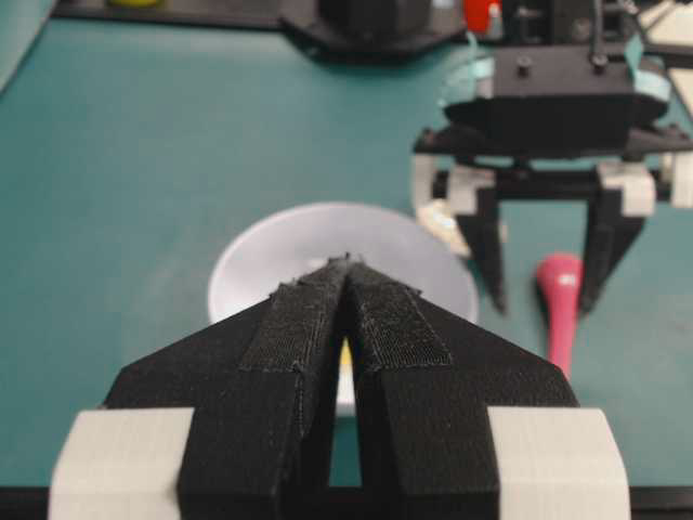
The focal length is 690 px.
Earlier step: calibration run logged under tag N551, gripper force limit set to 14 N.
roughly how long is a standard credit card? A standard credit card is about 85.6 mm long.
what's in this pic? Two robot grippers working over a teal table with a white round dish and a pink utensil-like item on it.
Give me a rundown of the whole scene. A black gripper with white sections reaches in from the bottom over a teal work surface, with a white round dish behind its closed fingers. A second robot gripper comes in from the upper right, next to a pink utensil-like item. Other dark equipment and something red sit blurred along the far edge.
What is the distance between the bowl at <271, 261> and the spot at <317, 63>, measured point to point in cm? 24.5
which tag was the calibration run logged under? Tag N551
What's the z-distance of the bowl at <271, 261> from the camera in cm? 31.4
